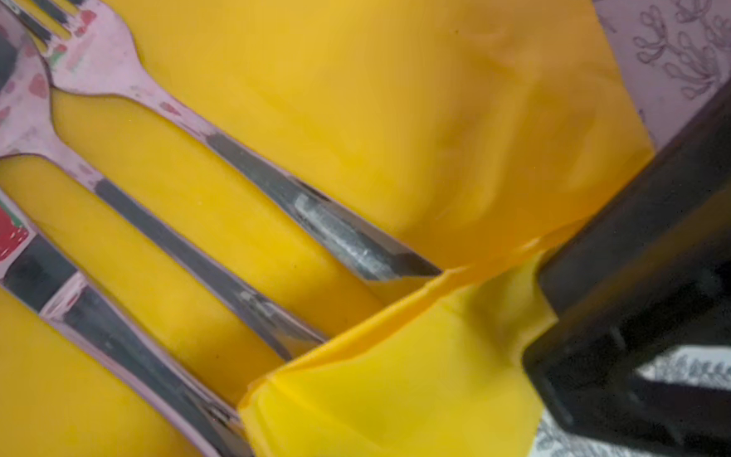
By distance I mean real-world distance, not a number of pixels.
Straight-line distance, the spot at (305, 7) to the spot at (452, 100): 43mm.
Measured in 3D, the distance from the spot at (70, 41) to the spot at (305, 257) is 74mm.
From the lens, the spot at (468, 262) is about 127mm away.
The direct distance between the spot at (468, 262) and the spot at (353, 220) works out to 27mm.
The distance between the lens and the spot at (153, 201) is 121mm.
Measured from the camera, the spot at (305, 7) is 135mm away.
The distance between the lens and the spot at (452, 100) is 137mm.
